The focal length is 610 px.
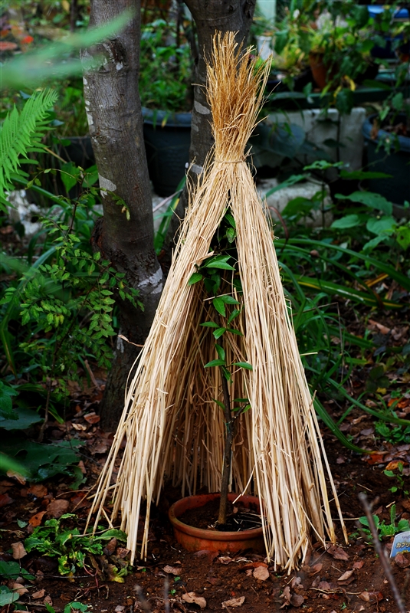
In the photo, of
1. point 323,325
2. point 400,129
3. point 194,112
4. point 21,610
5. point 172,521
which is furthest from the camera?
point 400,129

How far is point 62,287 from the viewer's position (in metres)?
1.99

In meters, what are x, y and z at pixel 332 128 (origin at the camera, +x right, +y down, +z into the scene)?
(0.94, -1.32, 4.50)

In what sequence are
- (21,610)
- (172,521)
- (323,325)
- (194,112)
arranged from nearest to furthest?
(21,610)
(172,521)
(194,112)
(323,325)

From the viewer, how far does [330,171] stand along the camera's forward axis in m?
4.48

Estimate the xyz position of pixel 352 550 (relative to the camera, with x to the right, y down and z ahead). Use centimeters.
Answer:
(41, 67, 166)

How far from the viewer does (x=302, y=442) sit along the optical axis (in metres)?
1.65

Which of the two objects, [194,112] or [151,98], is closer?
[194,112]

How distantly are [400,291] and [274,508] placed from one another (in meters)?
1.97

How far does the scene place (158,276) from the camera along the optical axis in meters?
2.09

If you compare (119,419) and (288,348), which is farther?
(119,419)

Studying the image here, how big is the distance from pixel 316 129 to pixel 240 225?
10.1 ft

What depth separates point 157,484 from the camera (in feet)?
6.30

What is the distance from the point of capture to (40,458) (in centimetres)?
200

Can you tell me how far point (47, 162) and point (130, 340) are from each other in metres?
1.93

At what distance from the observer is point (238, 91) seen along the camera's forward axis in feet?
5.28

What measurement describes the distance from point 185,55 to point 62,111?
47.2 inches

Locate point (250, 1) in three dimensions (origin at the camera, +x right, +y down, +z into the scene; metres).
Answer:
(0.15, -1.01, 2.01)

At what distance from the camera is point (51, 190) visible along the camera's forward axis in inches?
151

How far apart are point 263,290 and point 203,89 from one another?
807 millimetres

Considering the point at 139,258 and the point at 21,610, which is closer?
the point at 21,610

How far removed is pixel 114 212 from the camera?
1931 millimetres

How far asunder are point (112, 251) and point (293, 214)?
2.01m
